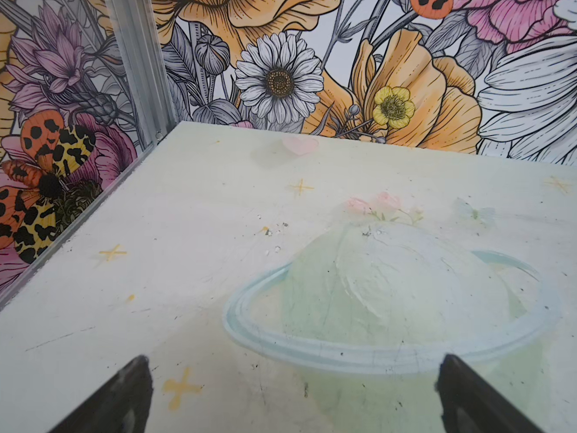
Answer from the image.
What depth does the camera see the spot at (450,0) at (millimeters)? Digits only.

332

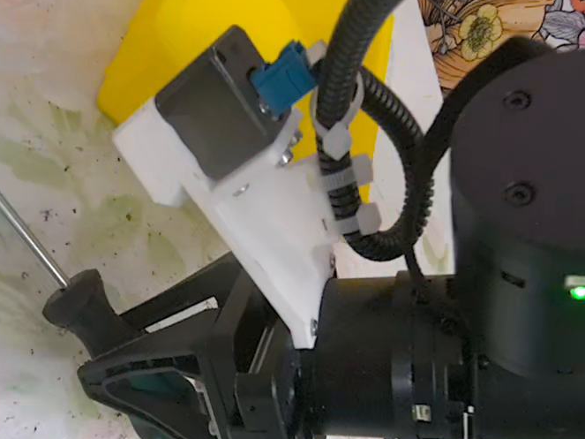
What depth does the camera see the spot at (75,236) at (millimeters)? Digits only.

316

